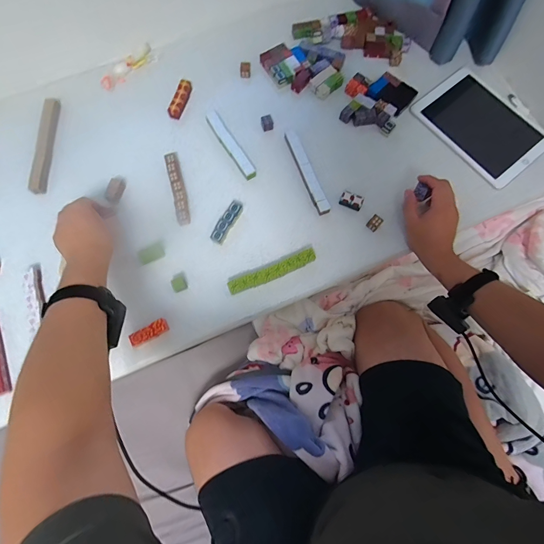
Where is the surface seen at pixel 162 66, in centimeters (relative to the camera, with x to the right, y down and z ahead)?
(-24.0, -44.9, 69.4)

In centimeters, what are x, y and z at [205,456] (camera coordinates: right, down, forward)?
(-12.5, 34.7, 59.6)

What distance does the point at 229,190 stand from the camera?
61.4cm

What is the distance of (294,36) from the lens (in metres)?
0.729

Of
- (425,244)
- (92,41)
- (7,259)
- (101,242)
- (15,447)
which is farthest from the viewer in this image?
(92,41)

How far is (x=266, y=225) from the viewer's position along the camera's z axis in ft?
1.950

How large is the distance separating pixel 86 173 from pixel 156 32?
1.155ft

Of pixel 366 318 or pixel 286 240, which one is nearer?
pixel 286 240

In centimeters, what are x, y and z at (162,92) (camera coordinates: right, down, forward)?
(-23.6, -38.6, 68.3)

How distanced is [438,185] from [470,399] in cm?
48.7

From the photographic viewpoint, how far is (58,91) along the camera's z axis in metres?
0.681

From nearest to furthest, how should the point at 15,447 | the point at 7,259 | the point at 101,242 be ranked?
the point at 15,447 → the point at 101,242 → the point at 7,259

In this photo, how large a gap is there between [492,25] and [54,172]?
0.950 meters

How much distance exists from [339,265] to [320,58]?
1.530 feet

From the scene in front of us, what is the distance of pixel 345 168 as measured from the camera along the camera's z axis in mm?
632

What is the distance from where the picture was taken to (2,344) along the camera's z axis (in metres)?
0.551

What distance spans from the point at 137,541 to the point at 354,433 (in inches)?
20.10

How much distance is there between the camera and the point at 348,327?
718mm

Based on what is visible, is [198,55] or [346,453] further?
[198,55]

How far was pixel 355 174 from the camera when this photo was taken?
625 millimetres

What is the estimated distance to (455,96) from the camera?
78.3 centimetres

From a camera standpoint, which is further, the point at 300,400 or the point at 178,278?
the point at 300,400

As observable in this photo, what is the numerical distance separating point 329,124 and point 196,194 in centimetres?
31.2
